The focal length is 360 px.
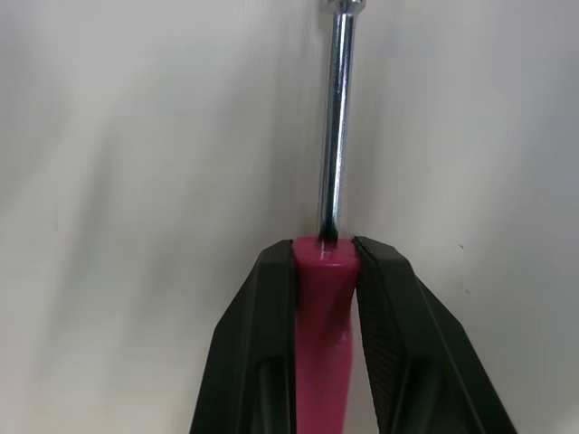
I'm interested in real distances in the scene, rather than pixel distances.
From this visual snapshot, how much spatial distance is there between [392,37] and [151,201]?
0.240 feet

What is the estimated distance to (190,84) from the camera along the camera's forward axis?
0.286 ft

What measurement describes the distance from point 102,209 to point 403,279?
0.081 meters

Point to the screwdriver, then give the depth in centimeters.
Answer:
(336, 118), 8.6 centimeters

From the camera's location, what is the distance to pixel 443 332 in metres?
0.064

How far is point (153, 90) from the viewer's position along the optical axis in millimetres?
88

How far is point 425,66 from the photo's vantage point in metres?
0.084

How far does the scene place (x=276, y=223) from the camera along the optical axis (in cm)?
9.6

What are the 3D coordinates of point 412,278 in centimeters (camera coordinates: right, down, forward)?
(2.5, 1.2, 7.4)

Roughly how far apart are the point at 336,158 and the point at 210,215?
3.7 centimetres

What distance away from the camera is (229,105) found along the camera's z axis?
0.289ft

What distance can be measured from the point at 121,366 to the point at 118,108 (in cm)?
8.0

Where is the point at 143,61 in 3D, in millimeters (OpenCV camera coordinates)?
(-37, -38, 86)

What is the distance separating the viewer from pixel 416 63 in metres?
0.083

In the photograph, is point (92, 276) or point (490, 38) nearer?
point (490, 38)

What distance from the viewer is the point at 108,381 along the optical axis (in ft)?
0.376
